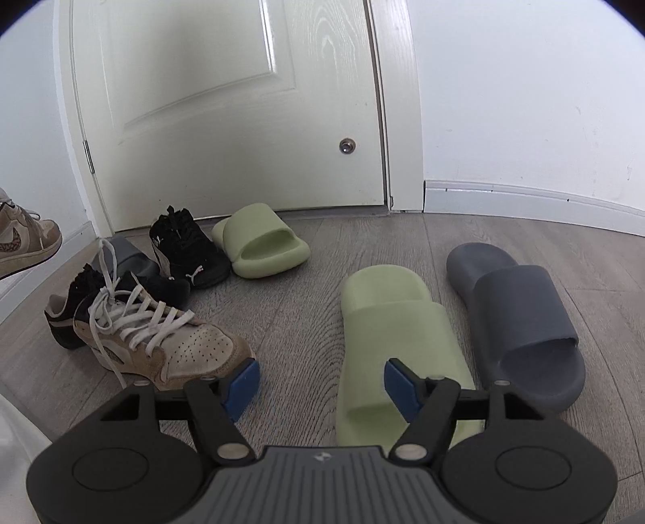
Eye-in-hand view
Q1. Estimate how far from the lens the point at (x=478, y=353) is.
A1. The point at (x=478, y=353) sits about 9.2 in away.

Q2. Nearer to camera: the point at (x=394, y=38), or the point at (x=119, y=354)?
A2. Pretty sure it's the point at (x=119, y=354).

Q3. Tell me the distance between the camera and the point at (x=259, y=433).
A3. 8.2 in from the camera.

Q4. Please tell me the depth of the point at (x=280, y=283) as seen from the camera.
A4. Maybe 15.4 in.

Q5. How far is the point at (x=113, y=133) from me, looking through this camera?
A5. Its depth is about 21.9 in.

